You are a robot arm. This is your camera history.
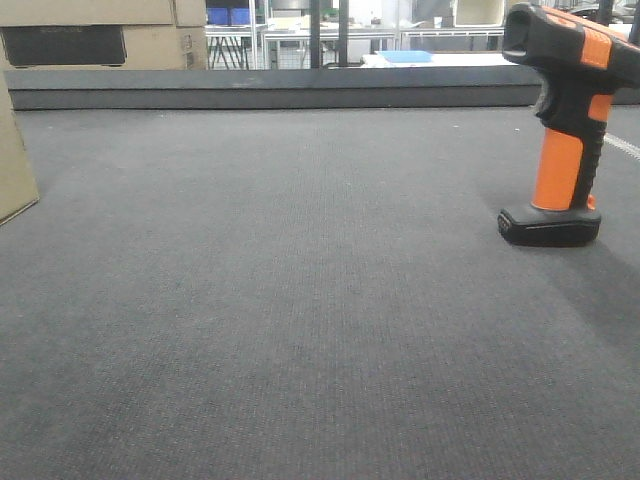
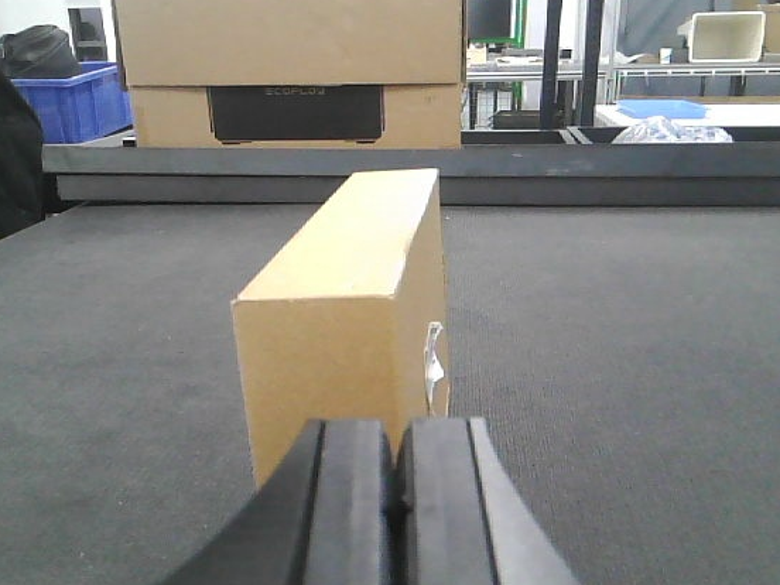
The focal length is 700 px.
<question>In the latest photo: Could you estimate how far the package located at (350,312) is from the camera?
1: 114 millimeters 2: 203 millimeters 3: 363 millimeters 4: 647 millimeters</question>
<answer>2</answer>
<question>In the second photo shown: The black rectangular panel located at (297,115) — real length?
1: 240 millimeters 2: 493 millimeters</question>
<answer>1</answer>
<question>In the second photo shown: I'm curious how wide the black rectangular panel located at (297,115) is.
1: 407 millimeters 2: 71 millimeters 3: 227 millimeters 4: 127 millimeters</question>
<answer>2</answer>
